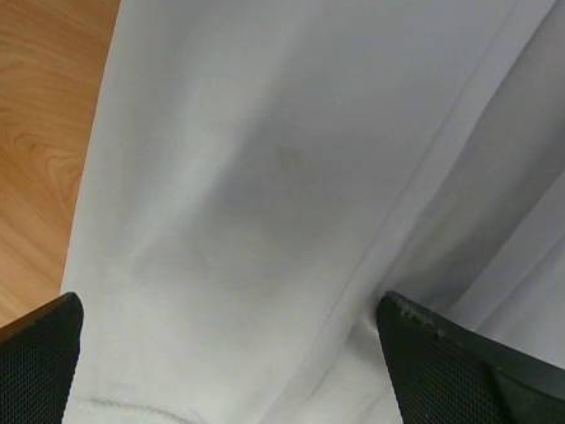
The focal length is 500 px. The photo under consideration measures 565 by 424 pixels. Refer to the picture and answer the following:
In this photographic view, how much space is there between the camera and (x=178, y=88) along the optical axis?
5.58 inches

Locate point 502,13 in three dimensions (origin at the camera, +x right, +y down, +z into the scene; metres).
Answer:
(0.049, -0.044, 0.117)

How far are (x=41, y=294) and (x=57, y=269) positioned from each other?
18 mm

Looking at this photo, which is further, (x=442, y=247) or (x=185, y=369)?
(x=185, y=369)

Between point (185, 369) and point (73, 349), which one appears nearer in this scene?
point (73, 349)

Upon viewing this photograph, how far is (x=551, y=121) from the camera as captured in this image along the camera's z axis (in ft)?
0.402

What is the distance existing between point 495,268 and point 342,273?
0.136 ft

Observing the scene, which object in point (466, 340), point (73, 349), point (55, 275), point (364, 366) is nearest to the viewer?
point (466, 340)

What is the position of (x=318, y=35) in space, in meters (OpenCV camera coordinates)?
(0.009, -0.044, 0.128)

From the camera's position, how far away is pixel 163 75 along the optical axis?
0.463 ft

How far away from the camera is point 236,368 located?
17.3 centimetres

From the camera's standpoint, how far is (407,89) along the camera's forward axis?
0.128 m

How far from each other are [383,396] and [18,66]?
0.162m

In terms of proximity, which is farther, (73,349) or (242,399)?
(242,399)

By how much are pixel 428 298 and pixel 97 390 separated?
5.47 inches

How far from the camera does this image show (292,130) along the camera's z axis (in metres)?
0.139

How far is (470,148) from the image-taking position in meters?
0.129

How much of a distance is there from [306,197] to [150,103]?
0.176 ft

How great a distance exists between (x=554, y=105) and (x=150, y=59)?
0.341 feet

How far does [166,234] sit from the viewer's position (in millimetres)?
160

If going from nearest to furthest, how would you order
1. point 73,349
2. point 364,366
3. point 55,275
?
point 73,349 → point 364,366 → point 55,275

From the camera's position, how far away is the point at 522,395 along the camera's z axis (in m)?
0.079

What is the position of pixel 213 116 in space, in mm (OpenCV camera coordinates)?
(-20, -27, 142)
